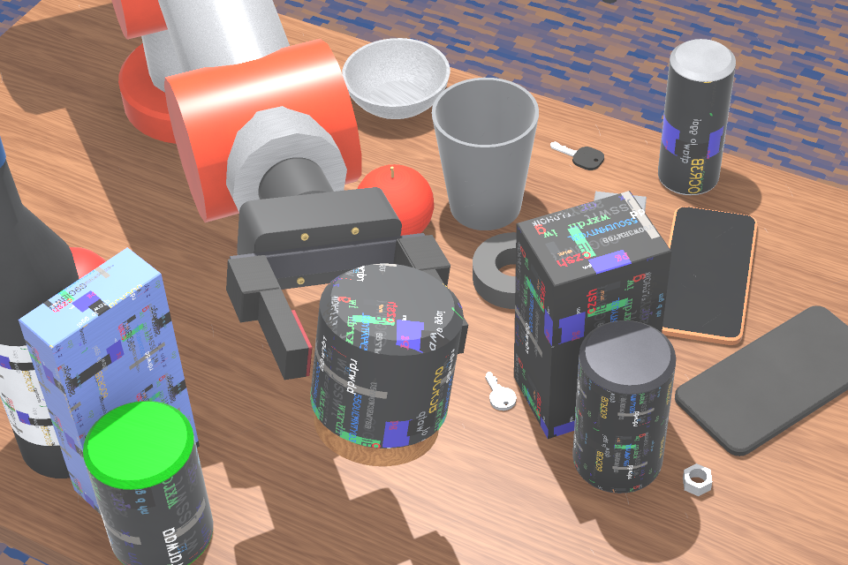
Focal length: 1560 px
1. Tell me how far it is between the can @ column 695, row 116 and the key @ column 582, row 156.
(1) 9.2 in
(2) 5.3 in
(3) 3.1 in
(2) 5.3 in
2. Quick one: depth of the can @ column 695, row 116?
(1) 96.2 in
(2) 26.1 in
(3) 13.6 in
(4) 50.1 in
(4) 50.1 in
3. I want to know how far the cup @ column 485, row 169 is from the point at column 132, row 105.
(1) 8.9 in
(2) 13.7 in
(2) 13.7 in
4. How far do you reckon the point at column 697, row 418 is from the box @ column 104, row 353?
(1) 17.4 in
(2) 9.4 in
(1) 17.4 in
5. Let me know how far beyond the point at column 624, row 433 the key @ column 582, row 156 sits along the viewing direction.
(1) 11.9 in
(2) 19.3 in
(1) 11.9 in
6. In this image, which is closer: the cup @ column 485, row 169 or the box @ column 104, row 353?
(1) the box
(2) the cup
(1) the box
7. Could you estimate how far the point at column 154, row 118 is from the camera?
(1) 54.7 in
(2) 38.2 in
(1) 54.7 in
